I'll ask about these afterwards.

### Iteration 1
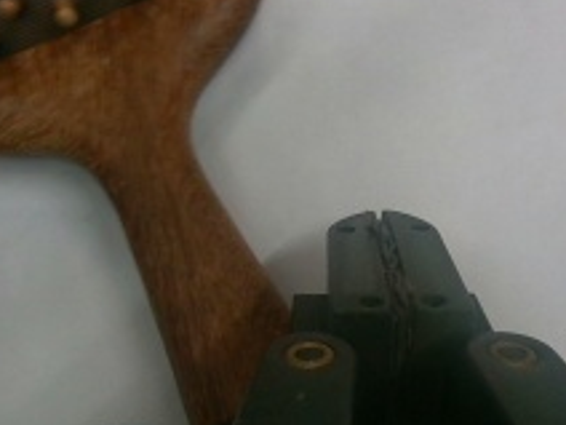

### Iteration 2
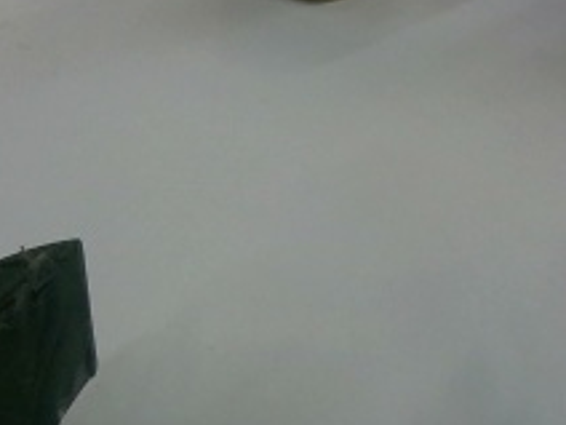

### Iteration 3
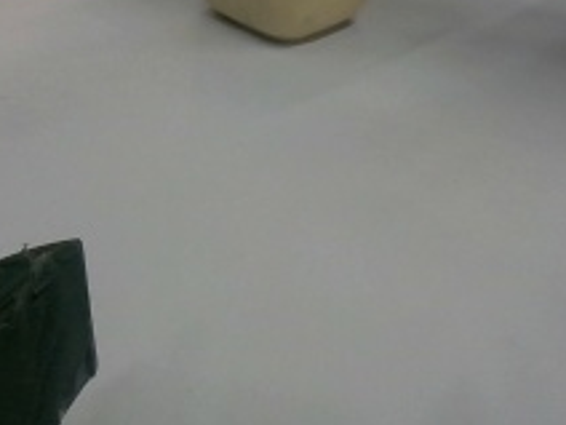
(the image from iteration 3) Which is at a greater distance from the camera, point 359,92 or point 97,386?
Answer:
Point 359,92.
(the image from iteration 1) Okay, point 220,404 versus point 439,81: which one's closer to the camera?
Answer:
Point 220,404.
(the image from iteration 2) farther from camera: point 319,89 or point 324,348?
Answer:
Point 319,89.
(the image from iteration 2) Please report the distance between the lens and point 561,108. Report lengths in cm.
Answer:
27.4 centimetres.
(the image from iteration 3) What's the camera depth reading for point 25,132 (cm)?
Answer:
25.9 centimetres.
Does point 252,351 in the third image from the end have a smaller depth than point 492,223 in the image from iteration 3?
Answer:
Yes.
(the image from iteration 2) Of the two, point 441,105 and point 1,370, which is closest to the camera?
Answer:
Point 1,370.
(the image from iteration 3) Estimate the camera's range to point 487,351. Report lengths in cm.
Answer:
18.2 centimetres.
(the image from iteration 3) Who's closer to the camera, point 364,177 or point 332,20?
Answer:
Point 364,177.
